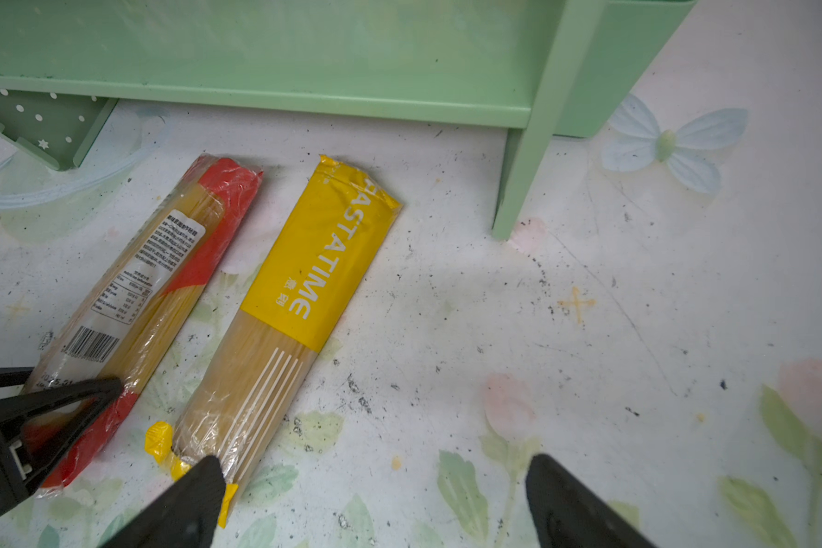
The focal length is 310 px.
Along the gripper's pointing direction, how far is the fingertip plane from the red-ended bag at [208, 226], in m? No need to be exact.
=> 0.20 meters.
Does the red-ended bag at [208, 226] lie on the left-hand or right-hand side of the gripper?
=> Left.
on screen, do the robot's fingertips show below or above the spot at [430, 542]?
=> Above.
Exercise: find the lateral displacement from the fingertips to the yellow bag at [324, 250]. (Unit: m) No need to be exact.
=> Left by 0.04 meters.
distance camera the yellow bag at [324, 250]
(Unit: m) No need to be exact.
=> 0.25 meters.
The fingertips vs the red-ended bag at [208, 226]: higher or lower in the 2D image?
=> Lower.
